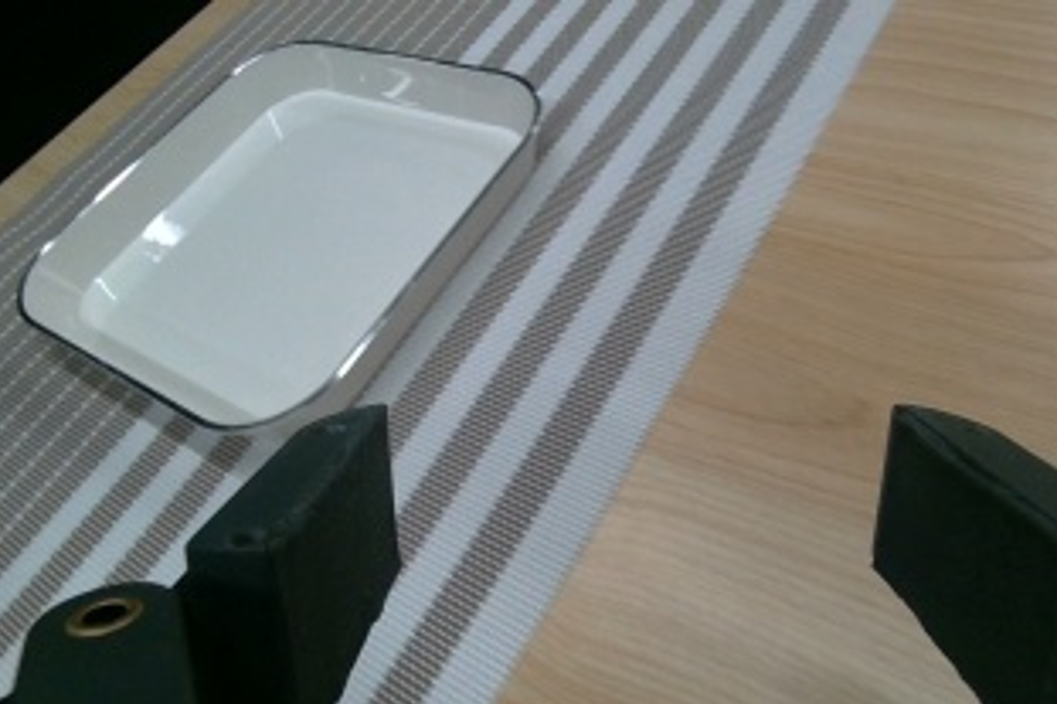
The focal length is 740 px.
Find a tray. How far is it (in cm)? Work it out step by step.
Pixel: (249, 263)
Edge pixels: (146, 391), (405, 58)
Size in pixels = sqrt((405 - 146)^2 + (391 - 58)^2) = 422 px
Actual size: about 15.3 cm
Depth = focal length * actual size / size in pixels = 740 * 15.3 / 422 = 26.8 cm
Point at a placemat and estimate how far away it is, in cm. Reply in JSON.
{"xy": [45, 484], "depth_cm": 22.5}
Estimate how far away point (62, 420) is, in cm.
23.9
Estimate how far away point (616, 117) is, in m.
0.253
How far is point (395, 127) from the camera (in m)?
0.280
